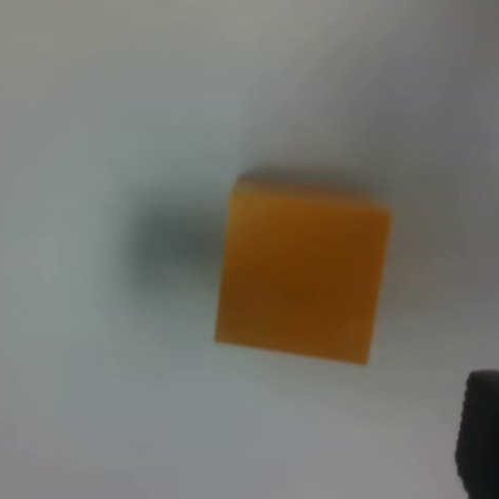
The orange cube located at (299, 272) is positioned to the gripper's right.
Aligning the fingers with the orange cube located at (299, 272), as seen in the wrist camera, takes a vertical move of 7 millimeters up.
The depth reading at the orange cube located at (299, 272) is 160 millimeters.
